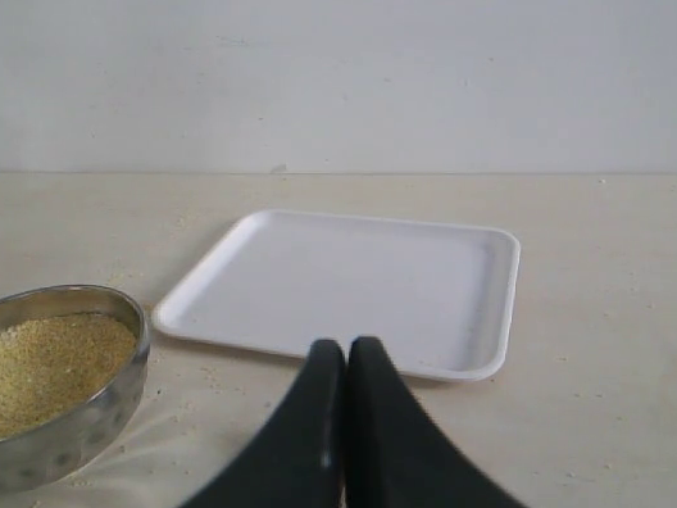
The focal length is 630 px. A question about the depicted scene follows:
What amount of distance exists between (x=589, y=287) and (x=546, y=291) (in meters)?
0.032

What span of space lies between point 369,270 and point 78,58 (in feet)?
1.377

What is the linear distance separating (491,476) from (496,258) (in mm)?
218

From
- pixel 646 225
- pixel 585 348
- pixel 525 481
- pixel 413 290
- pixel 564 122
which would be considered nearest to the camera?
pixel 525 481

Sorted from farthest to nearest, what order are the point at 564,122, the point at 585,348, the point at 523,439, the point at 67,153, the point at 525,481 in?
the point at 67,153
the point at 564,122
the point at 585,348
the point at 523,439
the point at 525,481

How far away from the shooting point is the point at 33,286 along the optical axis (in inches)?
21.95

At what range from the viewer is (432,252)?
1.791 feet

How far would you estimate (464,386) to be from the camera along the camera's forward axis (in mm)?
409

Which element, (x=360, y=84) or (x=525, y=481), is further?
(x=360, y=84)

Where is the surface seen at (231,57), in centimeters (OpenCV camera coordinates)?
(-11.3, -20.8, 65.9)

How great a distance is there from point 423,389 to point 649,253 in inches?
9.66

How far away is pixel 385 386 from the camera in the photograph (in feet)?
0.319

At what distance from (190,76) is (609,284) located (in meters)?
0.469

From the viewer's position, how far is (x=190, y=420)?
40.5 centimetres

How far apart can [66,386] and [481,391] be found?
0.835ft

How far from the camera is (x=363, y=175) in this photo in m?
0.701

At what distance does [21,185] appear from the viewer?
2.487ft

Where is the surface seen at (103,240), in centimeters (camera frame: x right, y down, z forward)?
(-22.7, -1.4, 61.9)

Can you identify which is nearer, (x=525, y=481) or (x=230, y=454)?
(x=525, y=481)

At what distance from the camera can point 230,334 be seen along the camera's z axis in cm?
47.4

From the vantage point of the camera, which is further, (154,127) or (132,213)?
(154,127)

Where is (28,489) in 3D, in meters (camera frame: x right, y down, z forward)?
(-0.161, 0.122, 0.344)

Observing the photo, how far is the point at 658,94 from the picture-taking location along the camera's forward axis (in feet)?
1.962
